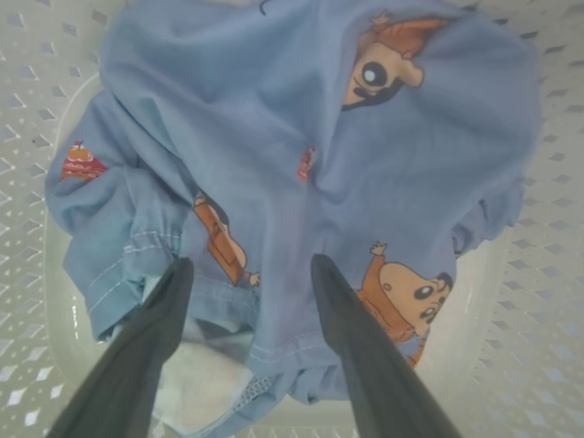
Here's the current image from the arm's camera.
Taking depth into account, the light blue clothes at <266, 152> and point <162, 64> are 5.5 centimetres apart.
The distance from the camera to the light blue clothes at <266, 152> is 11.8 centimetres.
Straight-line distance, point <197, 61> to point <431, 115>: 9.5 centimetres.
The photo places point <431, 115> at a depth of 12.3 centimetres.
